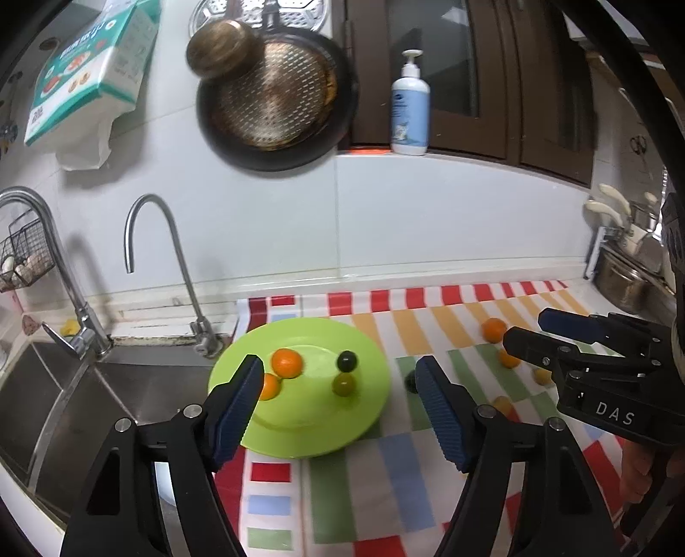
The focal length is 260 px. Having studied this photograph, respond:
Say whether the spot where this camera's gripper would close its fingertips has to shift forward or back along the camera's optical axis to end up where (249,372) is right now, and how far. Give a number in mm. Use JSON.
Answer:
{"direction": "back", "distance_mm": 29}

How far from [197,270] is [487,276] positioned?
0.556 m

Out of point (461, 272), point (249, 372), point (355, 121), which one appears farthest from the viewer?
point (461, 272)

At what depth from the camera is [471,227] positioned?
434mm

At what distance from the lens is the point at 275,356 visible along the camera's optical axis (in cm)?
30.3

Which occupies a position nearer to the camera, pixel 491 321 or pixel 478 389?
pixel 478 389

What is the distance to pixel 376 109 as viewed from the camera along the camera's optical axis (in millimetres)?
373

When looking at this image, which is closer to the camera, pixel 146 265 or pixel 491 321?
pixel 491 321

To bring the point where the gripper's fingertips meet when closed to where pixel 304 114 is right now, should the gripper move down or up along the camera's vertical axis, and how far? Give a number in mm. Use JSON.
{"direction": "up", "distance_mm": 259}

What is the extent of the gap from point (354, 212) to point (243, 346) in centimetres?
26.1

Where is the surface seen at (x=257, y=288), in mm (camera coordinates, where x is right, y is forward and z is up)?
(-140, 436, 5)

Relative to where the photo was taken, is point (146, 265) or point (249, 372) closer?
point (249, 372)

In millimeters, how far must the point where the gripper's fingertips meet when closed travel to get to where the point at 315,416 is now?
174

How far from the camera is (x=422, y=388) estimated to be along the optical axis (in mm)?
104

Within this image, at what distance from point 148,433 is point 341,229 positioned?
387mm

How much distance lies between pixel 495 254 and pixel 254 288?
1.565 ft

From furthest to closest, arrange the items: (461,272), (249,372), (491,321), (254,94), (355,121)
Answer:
(461,272)
(355,121)
(491,321)
(254,94)
(249,372)

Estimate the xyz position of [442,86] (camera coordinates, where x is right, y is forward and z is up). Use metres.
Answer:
(0.198, 0.363, 0.393)

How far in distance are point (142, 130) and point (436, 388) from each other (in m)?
0.493

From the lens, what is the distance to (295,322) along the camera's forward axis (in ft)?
1.281

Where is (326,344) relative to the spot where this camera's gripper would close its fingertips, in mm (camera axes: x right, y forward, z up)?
(-17, 231, -40)

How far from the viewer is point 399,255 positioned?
44.9 cm

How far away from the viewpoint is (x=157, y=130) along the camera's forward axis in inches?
10.98

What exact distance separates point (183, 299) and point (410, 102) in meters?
0.512

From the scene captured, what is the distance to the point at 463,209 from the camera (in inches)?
16.35

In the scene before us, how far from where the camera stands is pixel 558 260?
1.636 ft

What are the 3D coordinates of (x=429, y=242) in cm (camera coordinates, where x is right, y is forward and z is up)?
(15.9, 44.3, 8.6)
